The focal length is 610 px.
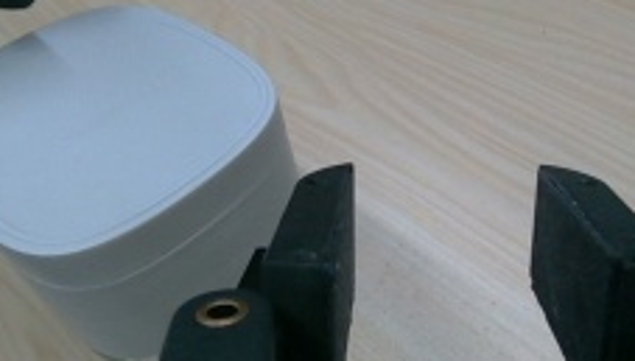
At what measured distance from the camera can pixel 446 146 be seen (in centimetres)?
28.9

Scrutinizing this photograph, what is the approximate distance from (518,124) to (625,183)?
58mm

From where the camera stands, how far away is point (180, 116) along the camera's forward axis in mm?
151

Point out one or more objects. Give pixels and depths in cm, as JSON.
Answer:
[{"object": "container", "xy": [116, 188], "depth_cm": 13.8}]

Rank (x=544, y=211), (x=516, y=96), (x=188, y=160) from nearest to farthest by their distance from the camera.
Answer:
1. (x=544, y=211)
2. (x=188, y=160)
3. (x=516, y=96)

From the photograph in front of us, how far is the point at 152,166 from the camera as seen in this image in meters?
0.141

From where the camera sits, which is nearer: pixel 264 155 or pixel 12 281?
pixel 264 155

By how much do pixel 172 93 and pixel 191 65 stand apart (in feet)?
0.036

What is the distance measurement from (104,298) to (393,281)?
0.426ft

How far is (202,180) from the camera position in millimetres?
137

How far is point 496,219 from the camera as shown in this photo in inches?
10.10

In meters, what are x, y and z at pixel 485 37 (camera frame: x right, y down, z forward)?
(0.097, -0.082, 0.340)

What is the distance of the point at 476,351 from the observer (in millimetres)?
219

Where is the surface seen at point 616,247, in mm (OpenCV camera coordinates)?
(37, 8, 72)

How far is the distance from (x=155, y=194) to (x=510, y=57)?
0.248m

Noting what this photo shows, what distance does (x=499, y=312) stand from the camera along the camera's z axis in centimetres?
22.8

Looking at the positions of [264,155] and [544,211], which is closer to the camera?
[544,211]

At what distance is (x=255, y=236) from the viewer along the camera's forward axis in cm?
15.7
